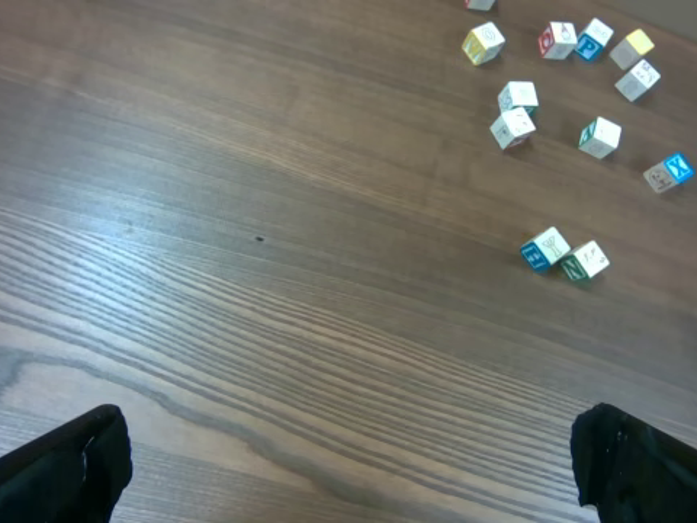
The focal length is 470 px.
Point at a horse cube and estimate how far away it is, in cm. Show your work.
Position in the image: (556, 38)
Edges: (539, 40), (577, 40)
Span in the image = 577 − 539 = 38 px
Physical span ≈ 4.2 cm
Distance from the camera = focal length × physical span / span in the image = 470 × 4.2 / 38 = 51.9 cm
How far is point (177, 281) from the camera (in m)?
0.420
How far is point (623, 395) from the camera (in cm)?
46.8
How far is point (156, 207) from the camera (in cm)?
43.5
